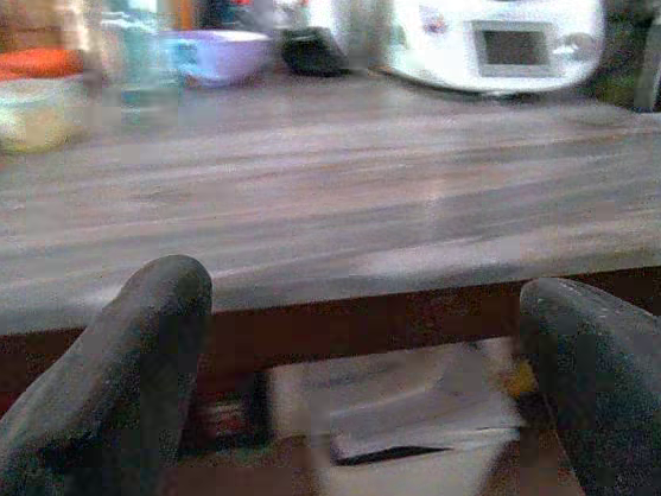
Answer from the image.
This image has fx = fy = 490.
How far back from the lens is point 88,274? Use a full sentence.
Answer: Point 88,274 appears at a camera distance of 10 in.
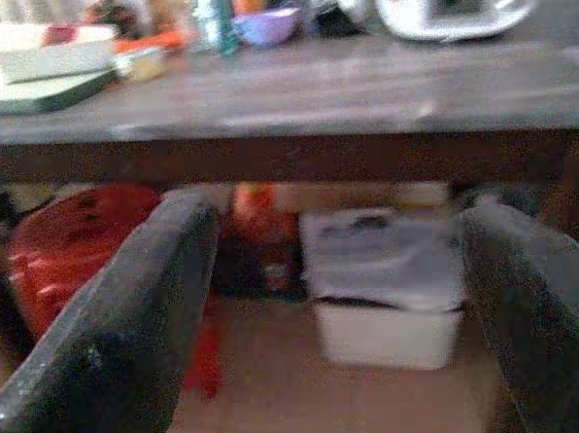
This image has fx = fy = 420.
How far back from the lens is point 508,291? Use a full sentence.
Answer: Point 508,291 appears at a camera distance of 3 in.
